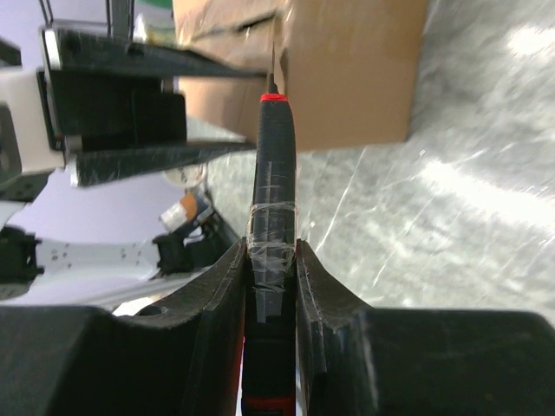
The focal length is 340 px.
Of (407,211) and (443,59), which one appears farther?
(407,211)

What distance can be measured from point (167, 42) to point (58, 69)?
430 millimetres

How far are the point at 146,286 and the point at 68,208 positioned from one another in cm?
30.3

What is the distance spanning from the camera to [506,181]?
0.194 m

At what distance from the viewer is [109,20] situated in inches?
18.08

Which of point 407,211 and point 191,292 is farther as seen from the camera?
point 407,211

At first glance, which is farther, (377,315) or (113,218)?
(113,218)

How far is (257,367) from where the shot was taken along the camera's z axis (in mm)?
106

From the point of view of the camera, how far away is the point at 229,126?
283mm

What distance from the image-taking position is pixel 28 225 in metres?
0.801

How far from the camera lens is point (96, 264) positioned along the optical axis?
543mm

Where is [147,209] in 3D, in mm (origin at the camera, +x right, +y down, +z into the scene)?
(-375, 9, 934)

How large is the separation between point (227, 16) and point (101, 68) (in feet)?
0.351

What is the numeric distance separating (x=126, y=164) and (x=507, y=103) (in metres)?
0.231

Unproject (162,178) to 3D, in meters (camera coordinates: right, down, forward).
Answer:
(-0.329, -0.076, 0.920)

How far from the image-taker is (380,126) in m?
0.228

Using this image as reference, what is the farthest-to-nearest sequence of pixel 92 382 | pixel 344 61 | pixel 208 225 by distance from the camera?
pixel 208 225, pixel 344 61, pixel 92 382

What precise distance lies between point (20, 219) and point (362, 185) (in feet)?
2.761

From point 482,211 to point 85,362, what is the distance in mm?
226

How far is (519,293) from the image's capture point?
0.197m

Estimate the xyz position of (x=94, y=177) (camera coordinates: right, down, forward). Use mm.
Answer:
(-118, -18, 210)

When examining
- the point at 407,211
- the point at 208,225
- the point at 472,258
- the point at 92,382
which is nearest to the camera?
the point at 92,382

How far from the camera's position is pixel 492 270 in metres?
0.210
